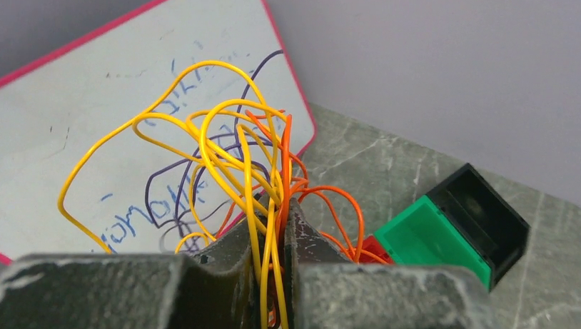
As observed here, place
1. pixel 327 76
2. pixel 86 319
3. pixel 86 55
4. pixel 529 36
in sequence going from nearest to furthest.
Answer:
pixel 86 319 < pixel 86 55 < pixel 529 36 < pixel 327 76

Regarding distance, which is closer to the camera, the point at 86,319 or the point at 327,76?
the point at 86,319

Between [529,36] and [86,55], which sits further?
[529,36]

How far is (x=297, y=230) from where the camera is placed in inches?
3.86

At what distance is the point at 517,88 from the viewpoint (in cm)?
48.4

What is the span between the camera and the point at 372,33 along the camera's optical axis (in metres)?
0.493

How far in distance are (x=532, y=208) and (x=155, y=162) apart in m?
0.703

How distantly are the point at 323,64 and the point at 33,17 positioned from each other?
0.416m

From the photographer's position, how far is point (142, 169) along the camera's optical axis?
0.365 metres

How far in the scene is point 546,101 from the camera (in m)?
0.484

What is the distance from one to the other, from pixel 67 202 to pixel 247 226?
1.004ft

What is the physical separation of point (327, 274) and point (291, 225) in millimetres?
71

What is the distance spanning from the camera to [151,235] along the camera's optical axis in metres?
0.389

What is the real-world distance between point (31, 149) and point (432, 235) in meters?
0.543

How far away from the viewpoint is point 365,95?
598mm

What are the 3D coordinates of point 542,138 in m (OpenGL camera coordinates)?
(0.450, 0.046, -0.540)

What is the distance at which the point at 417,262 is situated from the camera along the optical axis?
51.7 centimetres

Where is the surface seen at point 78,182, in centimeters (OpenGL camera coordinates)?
(-22.2, -1.9, -32.2)

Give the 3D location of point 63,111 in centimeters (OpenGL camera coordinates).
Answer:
(-22.3, 5.2, -30.2)

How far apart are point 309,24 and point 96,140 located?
37.3 cm

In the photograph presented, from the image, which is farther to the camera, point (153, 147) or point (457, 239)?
point (457, 239)

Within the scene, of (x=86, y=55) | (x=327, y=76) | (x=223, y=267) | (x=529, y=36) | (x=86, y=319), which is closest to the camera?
(x=86, y=319)

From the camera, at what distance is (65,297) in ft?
0.104
